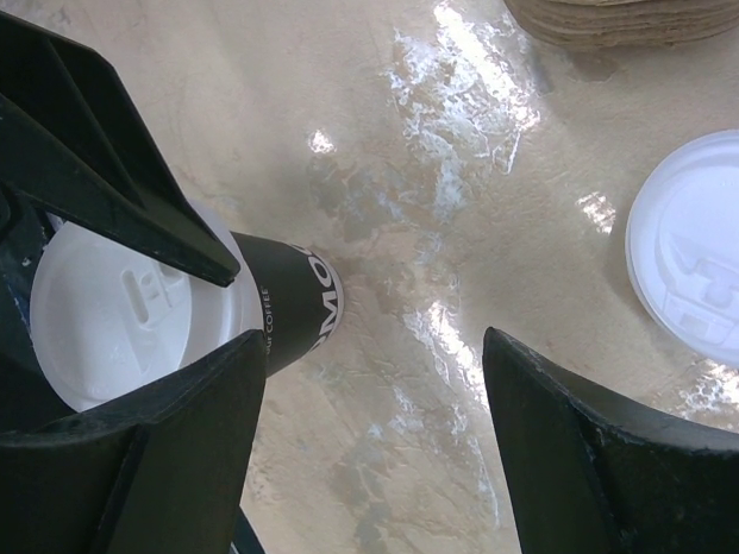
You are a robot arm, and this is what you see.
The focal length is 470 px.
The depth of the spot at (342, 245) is 28.1 cm.
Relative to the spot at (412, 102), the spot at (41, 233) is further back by 12.8 cm.
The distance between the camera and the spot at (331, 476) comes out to 29.2 cm.
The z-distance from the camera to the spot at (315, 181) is 28.6 cm.
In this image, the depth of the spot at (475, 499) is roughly 25.5 cm.
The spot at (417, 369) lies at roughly 26.6 cm from the camera.
